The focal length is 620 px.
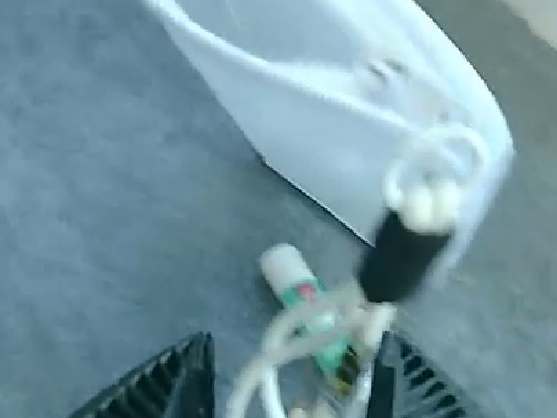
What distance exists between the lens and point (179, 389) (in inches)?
4.34

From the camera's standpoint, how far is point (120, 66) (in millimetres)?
390

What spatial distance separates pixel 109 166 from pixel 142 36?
0.393ft

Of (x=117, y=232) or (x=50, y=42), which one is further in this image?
(x=50, y=42)

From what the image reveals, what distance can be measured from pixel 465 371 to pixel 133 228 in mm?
179

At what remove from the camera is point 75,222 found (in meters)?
0.31

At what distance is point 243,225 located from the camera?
330 mm

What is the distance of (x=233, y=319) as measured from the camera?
29.2 centimetres

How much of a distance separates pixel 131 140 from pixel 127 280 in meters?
0.10

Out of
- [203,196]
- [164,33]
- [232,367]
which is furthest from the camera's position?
[164,33]

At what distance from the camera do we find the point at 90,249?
0.983 ft

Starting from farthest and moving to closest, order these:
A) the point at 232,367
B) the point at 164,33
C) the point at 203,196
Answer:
the point at 164,33, the point at 203,196, the point at 232,367

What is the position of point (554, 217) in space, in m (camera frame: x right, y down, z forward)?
(0.169, 0.005, 0.387)

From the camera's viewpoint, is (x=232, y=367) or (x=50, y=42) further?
(x=50, y=42)

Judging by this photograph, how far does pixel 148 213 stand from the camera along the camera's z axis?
32.1 cm

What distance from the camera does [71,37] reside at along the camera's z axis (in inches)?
15.66

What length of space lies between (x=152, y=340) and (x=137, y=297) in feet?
0.08

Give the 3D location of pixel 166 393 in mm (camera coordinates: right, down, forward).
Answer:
(-20, 33, 108)

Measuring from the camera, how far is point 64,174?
1.069ft

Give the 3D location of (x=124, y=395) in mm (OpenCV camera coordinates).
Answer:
(-26, 31, 103)

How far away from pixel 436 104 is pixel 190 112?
255 millimetres

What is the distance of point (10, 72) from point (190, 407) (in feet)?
1.02

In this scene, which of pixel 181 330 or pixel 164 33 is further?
pixel 164 33
